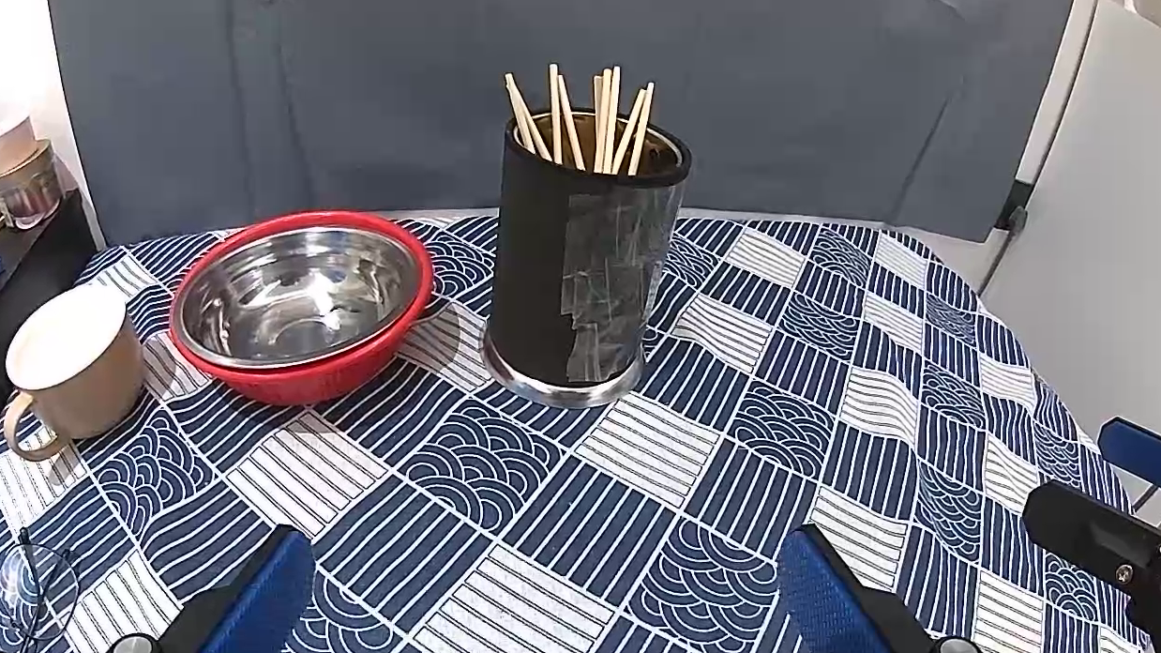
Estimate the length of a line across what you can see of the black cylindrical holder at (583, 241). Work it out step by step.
Real span: about 9.6 cm
Edges: (495, 255), (658, 271)
Span in pixels = sqrt((658 - 495)^2 + (271 - 255)^2) = 164 px
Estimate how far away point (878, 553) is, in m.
0.313
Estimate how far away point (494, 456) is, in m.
0.340
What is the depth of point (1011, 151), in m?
0.579
